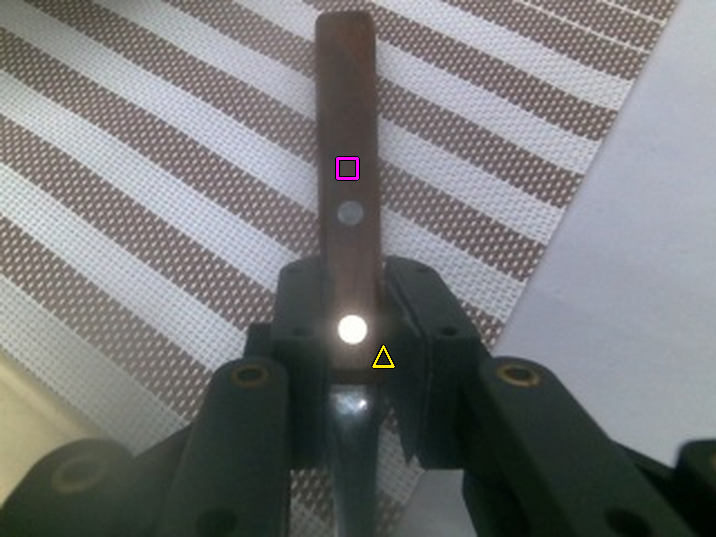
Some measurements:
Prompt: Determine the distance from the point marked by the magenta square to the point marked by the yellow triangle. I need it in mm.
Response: The distance is about 38 millimeters.

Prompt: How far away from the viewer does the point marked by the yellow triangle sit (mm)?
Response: Roughly 88 millimeters.

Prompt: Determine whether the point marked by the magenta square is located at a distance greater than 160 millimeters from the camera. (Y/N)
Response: N

